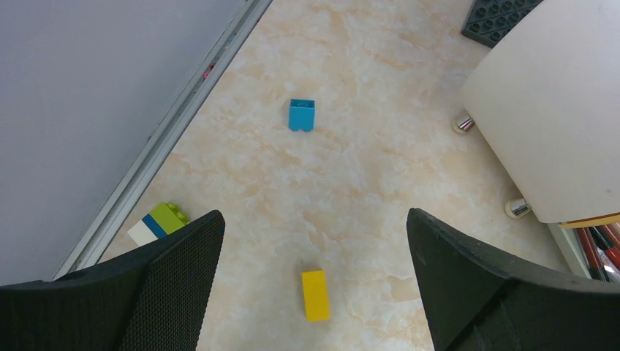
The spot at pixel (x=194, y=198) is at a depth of 38 cm.
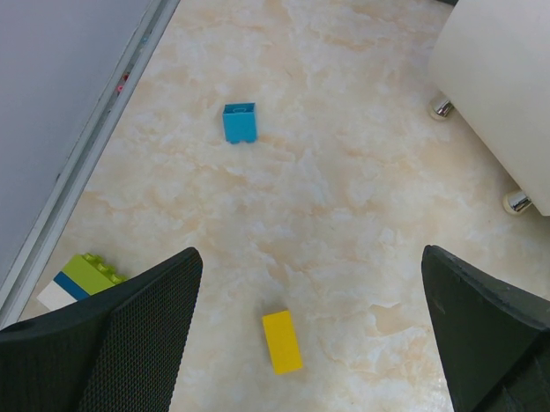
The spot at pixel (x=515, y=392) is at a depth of 8 cm.
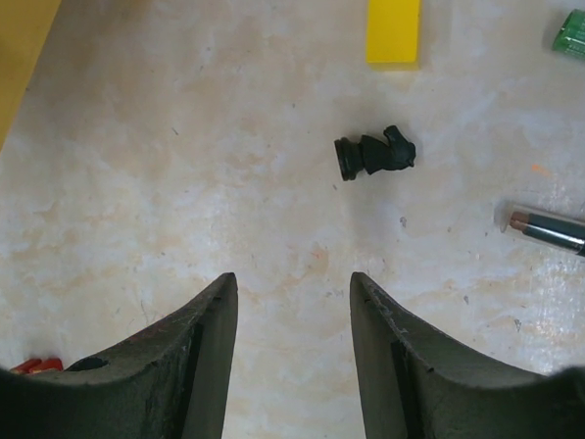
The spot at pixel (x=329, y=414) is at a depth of 28 cm.
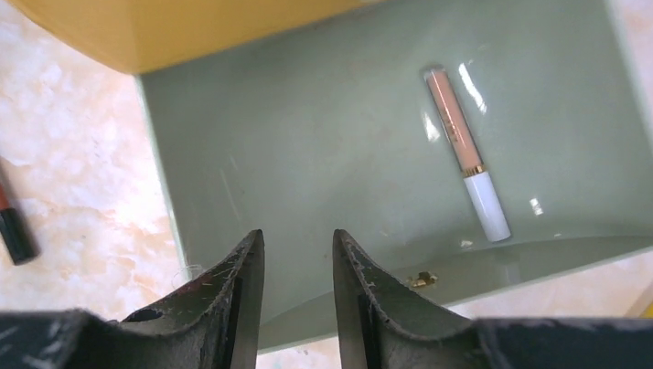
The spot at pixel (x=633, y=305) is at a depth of 25 cm.
